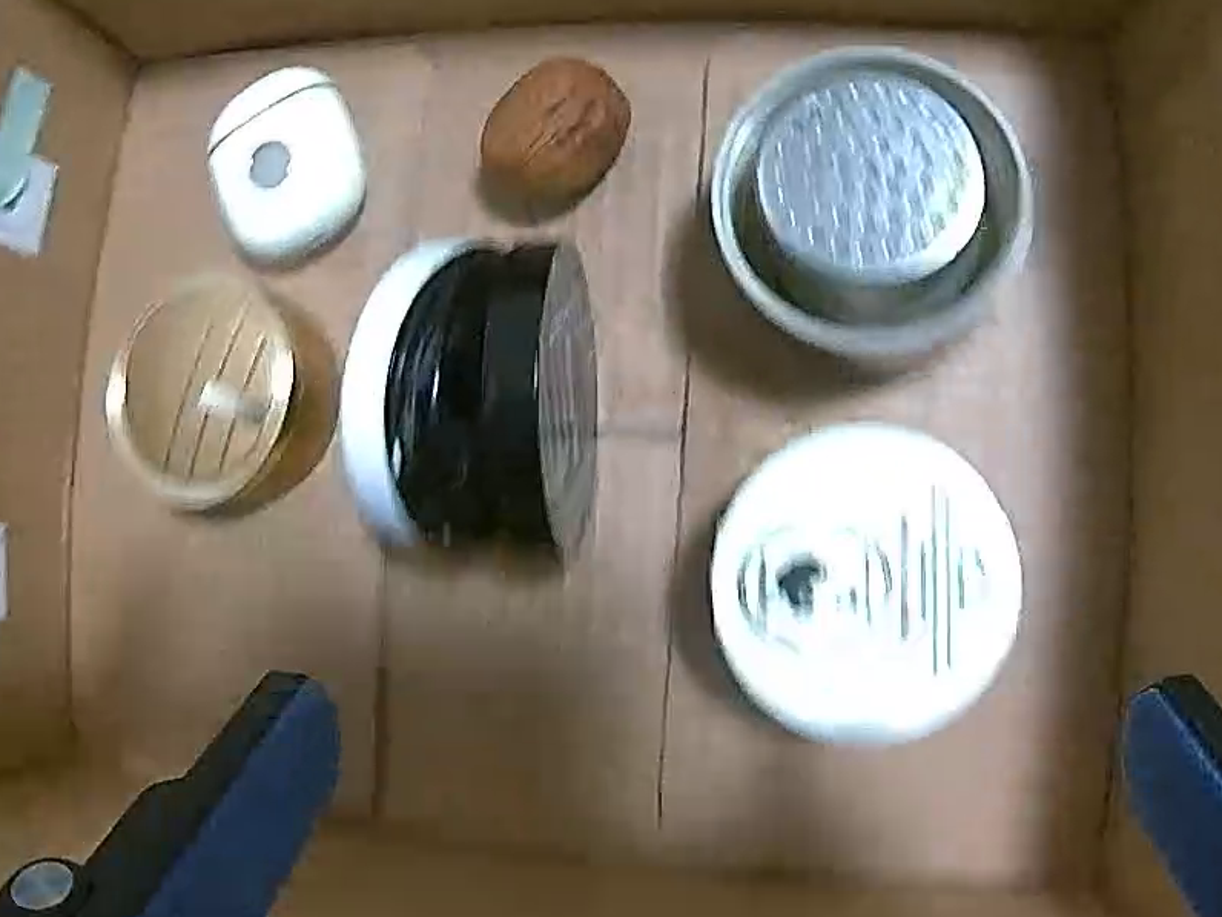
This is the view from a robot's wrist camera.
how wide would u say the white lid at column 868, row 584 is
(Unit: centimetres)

My estimate is 6.9 centimetres.

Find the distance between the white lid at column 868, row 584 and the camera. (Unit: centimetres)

20.3 centimetres.

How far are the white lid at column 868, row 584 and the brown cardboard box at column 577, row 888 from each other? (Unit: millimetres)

Around 111 millimetres.

